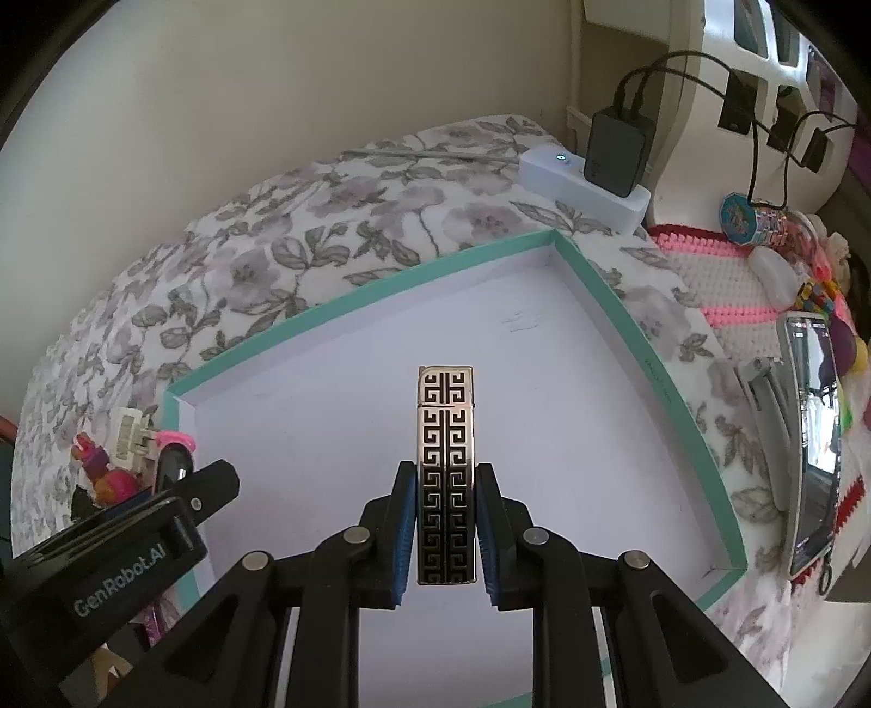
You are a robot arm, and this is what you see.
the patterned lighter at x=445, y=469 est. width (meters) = 0.019
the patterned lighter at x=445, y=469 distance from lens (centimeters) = 11.0
